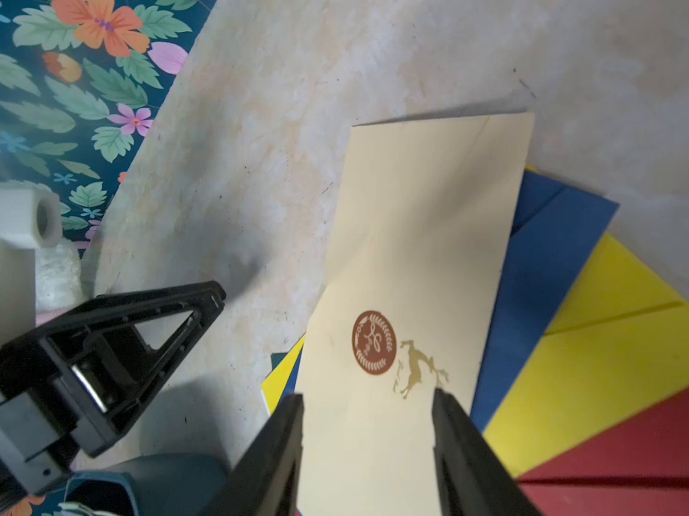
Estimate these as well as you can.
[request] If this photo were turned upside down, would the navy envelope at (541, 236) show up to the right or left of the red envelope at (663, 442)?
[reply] Right
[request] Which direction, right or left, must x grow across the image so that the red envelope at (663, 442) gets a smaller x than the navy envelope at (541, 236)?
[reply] Left
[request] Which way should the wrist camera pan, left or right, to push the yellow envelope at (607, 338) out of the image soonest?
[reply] Left
